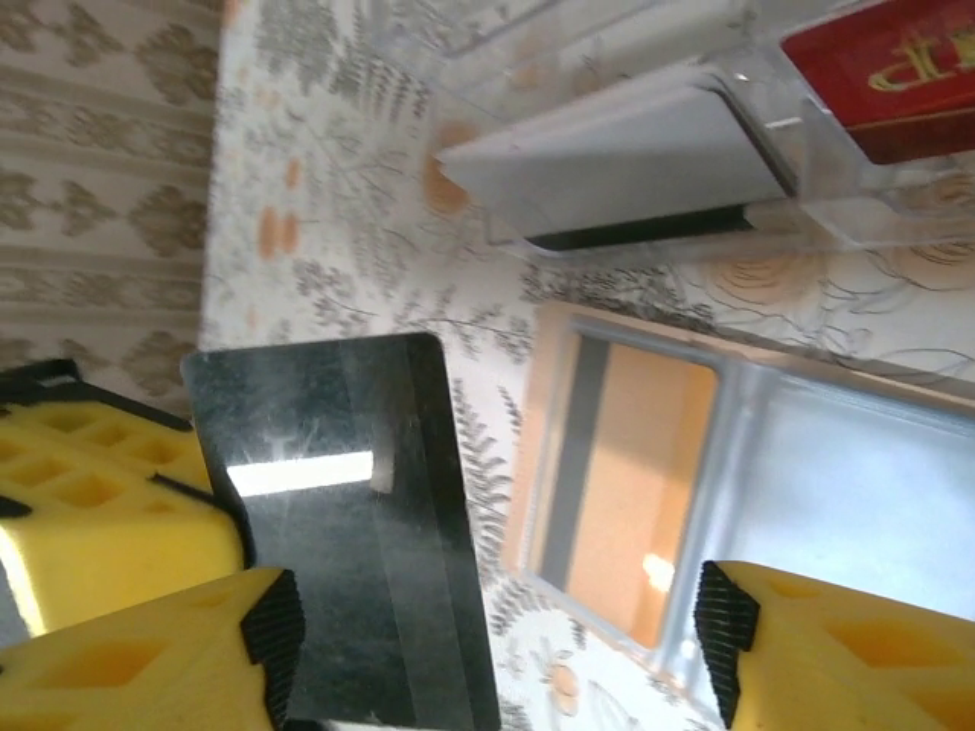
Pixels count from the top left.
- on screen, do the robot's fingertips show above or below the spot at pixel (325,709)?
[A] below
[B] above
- B
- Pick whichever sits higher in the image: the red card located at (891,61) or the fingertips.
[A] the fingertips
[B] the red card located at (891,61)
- B
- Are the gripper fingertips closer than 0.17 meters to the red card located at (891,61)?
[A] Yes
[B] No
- A
